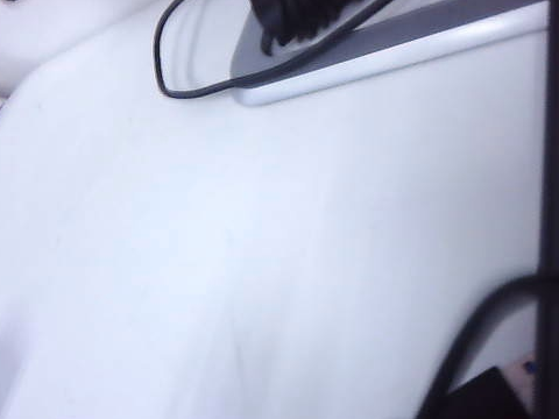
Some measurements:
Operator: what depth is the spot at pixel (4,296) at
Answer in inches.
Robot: Close to 12.8 in.
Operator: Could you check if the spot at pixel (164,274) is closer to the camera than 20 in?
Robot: yes
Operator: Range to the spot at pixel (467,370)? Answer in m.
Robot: It's roughly 0.130 m from the lens.
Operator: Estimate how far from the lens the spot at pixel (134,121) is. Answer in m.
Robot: Estimated at 0.336 m.
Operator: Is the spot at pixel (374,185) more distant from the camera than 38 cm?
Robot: no
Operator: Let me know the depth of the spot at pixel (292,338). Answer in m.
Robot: It's roughly 0.172 m from the lens.
